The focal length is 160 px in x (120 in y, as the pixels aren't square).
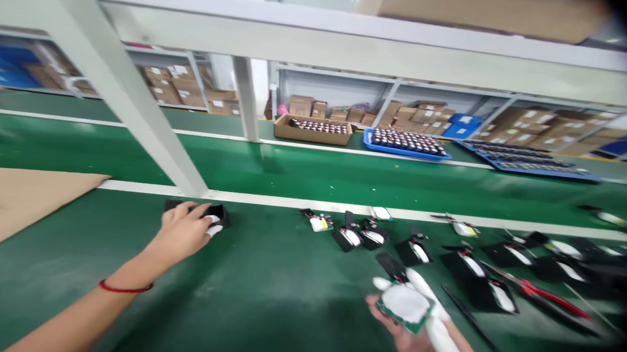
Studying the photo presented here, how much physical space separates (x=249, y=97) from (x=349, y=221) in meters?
0.662

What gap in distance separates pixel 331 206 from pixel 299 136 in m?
0.536

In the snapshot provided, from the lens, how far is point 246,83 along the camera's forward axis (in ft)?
1.793

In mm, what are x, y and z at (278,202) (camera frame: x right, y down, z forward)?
(-97, 99, 436)

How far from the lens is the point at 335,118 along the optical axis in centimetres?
297.4

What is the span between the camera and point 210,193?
440 mm

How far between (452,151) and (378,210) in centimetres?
86.4

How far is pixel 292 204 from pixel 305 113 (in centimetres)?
313.8

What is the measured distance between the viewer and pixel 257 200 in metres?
0.435

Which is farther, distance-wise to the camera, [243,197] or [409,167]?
[409,167]

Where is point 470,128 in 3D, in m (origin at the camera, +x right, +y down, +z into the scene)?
(3.064, -1.237, 3.114)

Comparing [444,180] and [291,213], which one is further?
[444,180]

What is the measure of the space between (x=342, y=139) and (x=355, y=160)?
19.3 centimetres

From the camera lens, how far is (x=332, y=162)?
66.9 cm

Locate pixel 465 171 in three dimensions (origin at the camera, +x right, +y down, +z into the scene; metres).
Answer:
(0.708, -0.028, 0.747)

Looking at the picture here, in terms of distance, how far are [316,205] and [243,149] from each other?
474 mm

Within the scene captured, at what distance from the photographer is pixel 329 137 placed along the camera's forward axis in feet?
2.640

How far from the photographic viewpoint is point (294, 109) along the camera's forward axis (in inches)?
117.16

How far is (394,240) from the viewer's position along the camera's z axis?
0.391m

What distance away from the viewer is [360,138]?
36.05 inches
